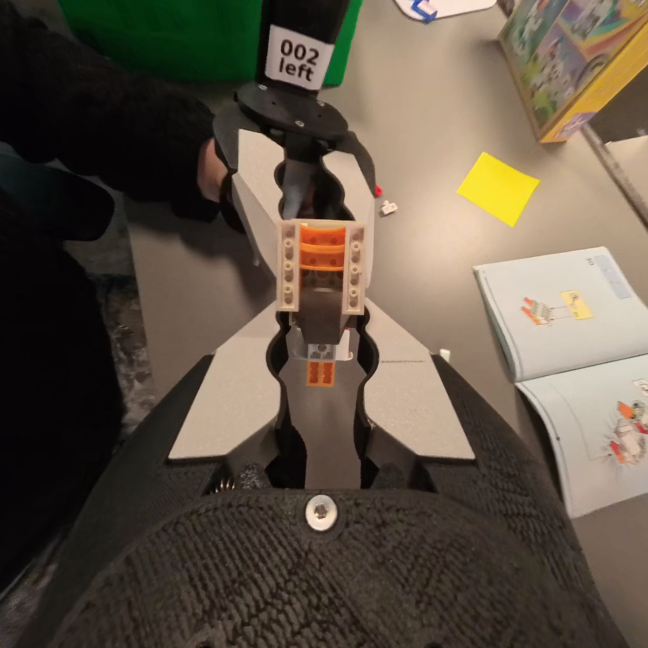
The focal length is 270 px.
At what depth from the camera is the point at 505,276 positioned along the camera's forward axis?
0.974 ft

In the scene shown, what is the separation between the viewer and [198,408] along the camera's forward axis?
0.075 meters

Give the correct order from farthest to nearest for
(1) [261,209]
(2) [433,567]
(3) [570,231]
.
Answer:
(3) [570,231]
(1) [261,209]
(2) [433,567]

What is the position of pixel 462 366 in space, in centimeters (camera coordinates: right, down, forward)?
(13.6, 4.2, 26.8)

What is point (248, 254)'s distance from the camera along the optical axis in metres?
0.277

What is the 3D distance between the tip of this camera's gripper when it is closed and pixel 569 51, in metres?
0.437

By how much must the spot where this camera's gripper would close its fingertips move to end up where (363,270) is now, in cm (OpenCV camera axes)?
(1.5, -0.6, -5.3)

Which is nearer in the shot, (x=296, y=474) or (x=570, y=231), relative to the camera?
(x=296, y=474)

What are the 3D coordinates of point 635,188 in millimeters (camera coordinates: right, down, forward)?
(401, -174, 350)

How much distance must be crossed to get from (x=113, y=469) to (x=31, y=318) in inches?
9.49

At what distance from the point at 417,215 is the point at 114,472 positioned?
332mm

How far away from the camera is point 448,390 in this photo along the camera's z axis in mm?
80

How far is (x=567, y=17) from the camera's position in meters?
0.308

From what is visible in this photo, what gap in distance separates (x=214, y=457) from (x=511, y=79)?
575mm

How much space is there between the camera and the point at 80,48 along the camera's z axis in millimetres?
217

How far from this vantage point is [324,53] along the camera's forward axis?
17.0 centimetres

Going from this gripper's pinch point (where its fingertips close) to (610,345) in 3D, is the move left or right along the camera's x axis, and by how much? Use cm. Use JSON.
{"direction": "right", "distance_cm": 29.4}

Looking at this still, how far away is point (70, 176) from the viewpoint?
11.95 inches

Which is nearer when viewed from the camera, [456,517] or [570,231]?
[456,517]

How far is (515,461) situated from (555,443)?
247mm

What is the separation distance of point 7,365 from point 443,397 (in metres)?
0.284

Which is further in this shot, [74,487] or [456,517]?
[74,487]

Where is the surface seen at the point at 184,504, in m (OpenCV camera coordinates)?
(-0.028, 0.036, 0.055)

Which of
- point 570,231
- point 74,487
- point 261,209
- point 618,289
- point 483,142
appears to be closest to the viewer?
point 261,209

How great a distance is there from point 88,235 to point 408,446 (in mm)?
397

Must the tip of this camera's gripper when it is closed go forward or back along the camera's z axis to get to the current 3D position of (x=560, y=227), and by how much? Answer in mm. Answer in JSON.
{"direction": "forward", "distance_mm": 171}

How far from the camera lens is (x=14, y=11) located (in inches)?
8.04
